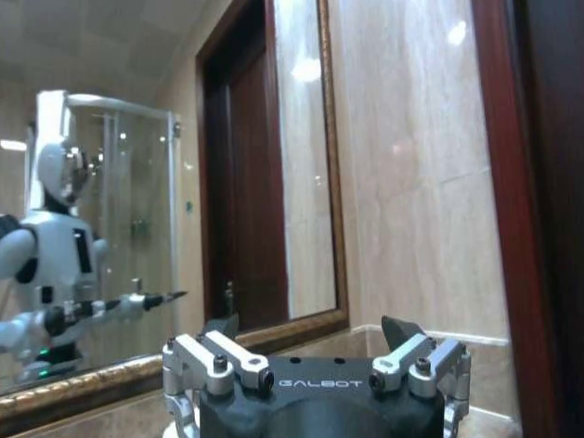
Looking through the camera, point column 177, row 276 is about 6ft away.
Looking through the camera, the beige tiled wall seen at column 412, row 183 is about 3ft away.
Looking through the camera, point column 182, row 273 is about 6ft away.
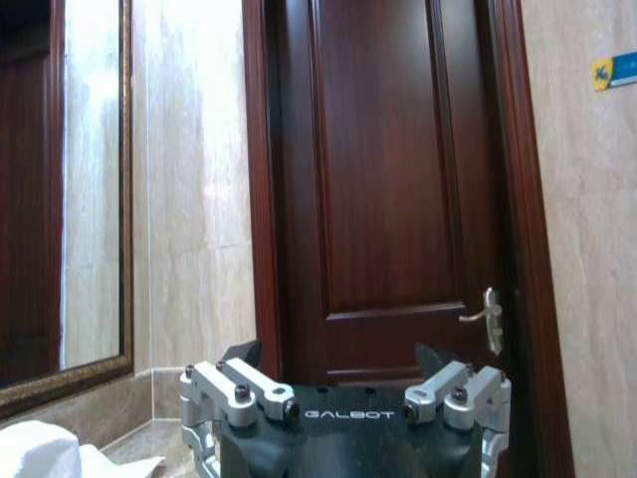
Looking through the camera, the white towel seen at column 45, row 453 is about 2ft away.
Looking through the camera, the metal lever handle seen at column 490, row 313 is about 3ft away.
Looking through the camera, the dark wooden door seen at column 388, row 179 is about 3ft away.
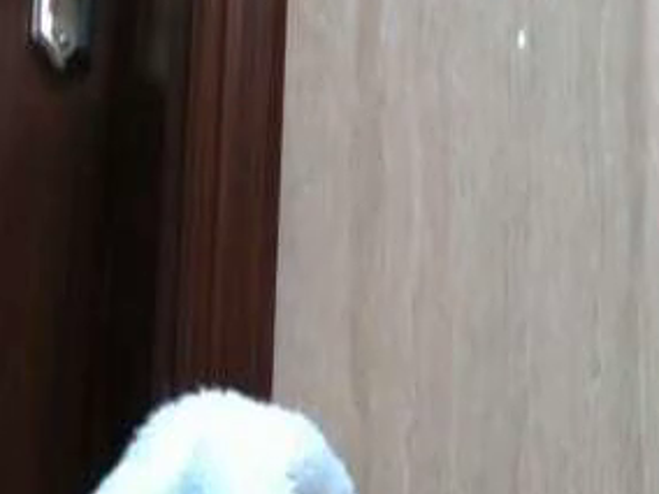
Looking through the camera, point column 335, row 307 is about 2ft away.
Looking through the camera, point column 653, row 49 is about 3ft away.
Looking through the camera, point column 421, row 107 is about 2ft away.
